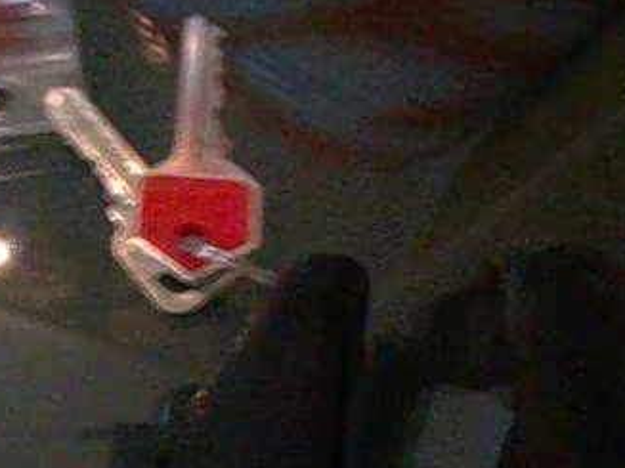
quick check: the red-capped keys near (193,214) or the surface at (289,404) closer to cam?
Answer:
the surface at (289,404)
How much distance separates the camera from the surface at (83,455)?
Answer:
roughly 13.1 cm
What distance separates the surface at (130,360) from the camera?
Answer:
roughly 13.5 cm
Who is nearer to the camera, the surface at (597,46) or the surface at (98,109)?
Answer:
the surface at (98,109)
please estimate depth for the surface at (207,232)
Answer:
roughly 13.7 cm
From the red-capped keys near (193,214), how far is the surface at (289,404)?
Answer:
roughly 7.3 cm
